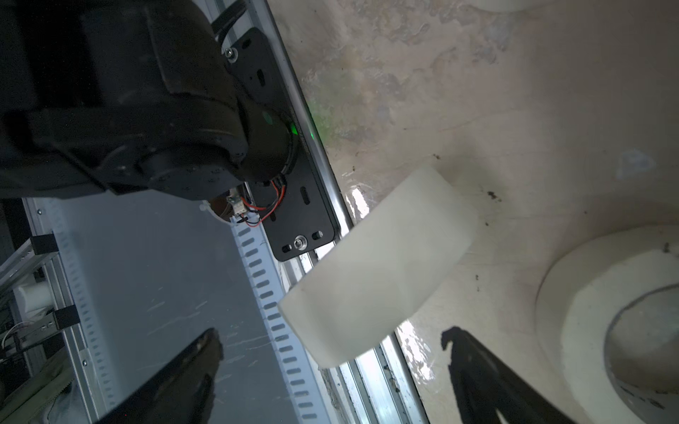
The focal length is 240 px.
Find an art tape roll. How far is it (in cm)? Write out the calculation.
Position in the image: (385, 268)
Edge pixels: (346, 236), (417, 308)
Apparent size = √((417 - 346)² + (308 - 236)²) = 101 px
True size ≈ 3.5 cm
Depth = focal length × true size / apparent size = 240 × 3.5 / 101 = 8.3 cm
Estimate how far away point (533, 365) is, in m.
0.17
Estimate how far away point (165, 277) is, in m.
0.31
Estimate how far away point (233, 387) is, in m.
0.28
